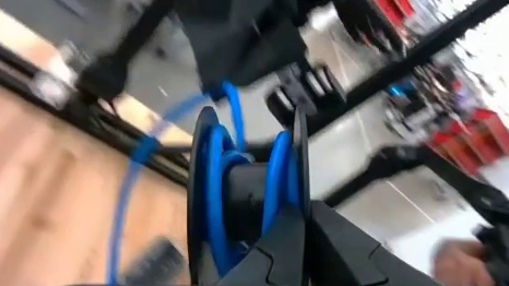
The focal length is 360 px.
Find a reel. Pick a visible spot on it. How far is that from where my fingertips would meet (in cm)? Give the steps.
Where the fingertips would meet: at (300, 217), depth ~ 11.0 cm
Reel: at (241, 189), depth ~ 11.7 cm
Forward = object depth - fingertip depth = 11.7 - 11.0 = 0.7 cm
Right of the fingertips ~ -1.9 cm
Down from the fingertips ~ -0.8 cm
Straight-line distance = sqrt(forward**2 + right**2 + down**2) = sqrt(0.7**2 + (-1.9)**2 + (-0.8)**2) = 2.2 cm
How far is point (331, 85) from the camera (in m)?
0.312
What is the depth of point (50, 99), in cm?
67.3
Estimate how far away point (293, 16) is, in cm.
24.9
